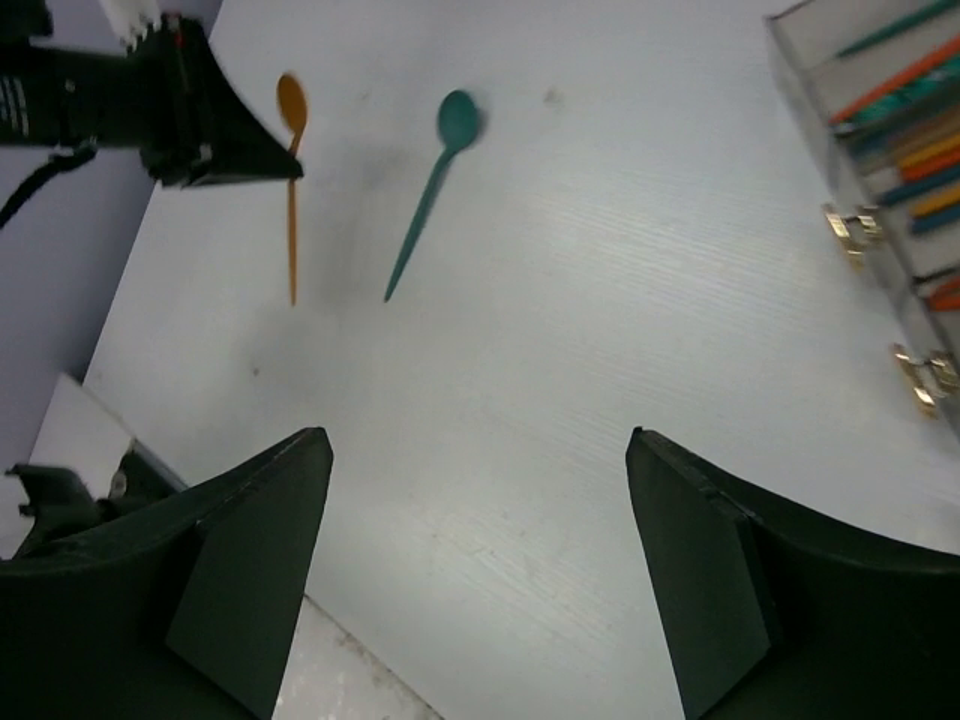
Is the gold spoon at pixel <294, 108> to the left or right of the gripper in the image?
left
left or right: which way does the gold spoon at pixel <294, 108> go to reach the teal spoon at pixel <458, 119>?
right
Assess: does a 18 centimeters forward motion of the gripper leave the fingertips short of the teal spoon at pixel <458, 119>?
Yes.
